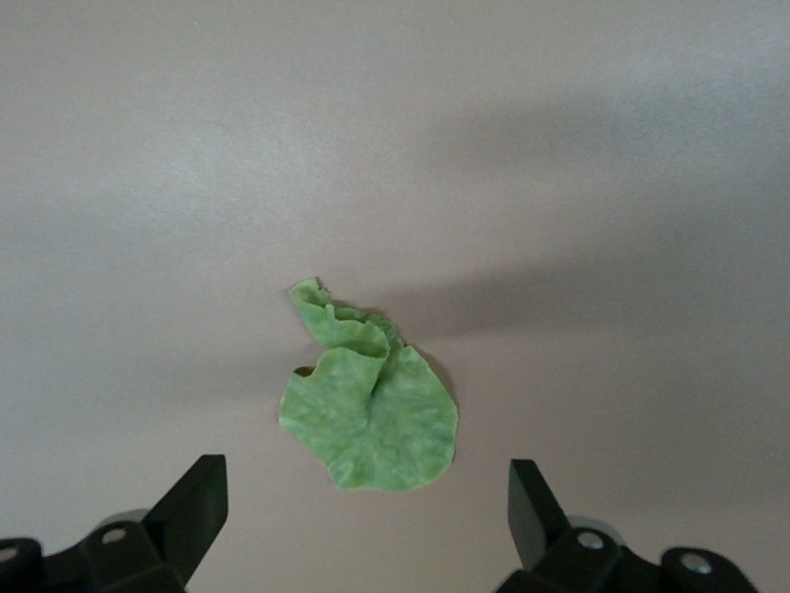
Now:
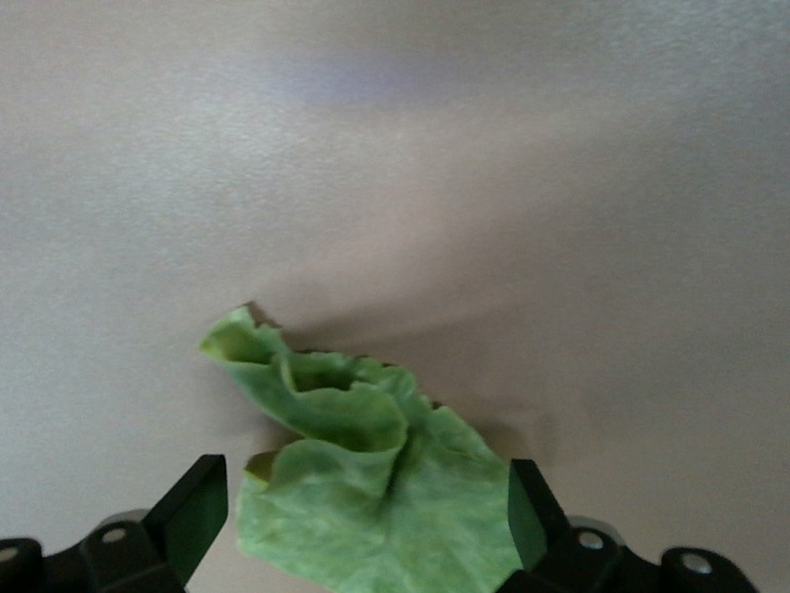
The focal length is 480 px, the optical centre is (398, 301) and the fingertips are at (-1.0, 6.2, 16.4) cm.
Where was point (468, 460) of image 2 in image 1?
[419, 376]
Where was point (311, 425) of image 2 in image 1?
[340, 341]
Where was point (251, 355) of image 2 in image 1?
[314, 302]
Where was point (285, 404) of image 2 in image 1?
[328, 331]
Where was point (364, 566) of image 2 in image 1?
[351, 446]
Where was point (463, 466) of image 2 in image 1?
[416, 380]
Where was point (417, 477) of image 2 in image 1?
[390, 385]
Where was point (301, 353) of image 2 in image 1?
[339, 307]
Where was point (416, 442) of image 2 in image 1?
[392, 363]
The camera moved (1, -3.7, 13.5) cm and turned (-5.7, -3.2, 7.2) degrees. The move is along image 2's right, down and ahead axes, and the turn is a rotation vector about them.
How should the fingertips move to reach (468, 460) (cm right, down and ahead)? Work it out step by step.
In image 1: (419, 376)
Lens distortion: small
With the camera's turn undone = (419, 376) rotated by (5.7, 3.2, -7.2) degrees = (452, 323)
Shift in y = 323 - 460 = -137 px
Pixels from centre = 323 - 301 = 22 px
Depth = (focal length * move down - pixels from centre * move ahead) / shift = (480 * (-3.7) - 22 * 13.5) / (-137) = (-1776 - 297) / (-137) = -2073 / (-137) = 15.1 cm
Right of the camera = (x - centre x) * depth / focal length = (468 - 398) * 15.1 / 480 = 2.2 cm
Down from the camera = (y - centre y) * depth / focal length = (460 - 301) * 15.1 / 480 = 5.0 cm
From the fingertips = (right, down, depth) - fingertips = (2.2, 5.0, 15.1) - (-1.0, 6.2, 16.4) = (3.2, -1.2, -1.3) cm
Between the fingers? maybe
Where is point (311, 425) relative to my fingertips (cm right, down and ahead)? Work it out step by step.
In image 1: (340, 341)
Lens distortion: small
With the camera's turn undone = (340, 341) rotated by (5.7, 3.2, -7.2) degrees = (370, 298)
Shift in y = 298 - 425 = -127 px
Pixels from centre = 298 - 301 = -3 px
Depth = (focal length * move down - pixels from centre * move ahead) / shift = (480 * (-3.7) - (-3) * 13.5) / (-127) = (-1776 - (-40.5)) / (-127) = -1735.5 / (-127) = 13.7 cm
Right of the camera = (x - centre x) * depth / focal length = (311 - 398) * 13.7 / 480 = -2.5 cm
Down from the camera = (y - centre y) * depth / focal length = (425 - 301) * 13.7 / 480 = 3.5 cm
From the fingertips = (right, down, depth) - fingertips = (-2.5, 3.5, 13.7) - (-1.0, 6.2, 16.4) = (-1.5, -2.7, -2.7) cm
Between the fingers? no
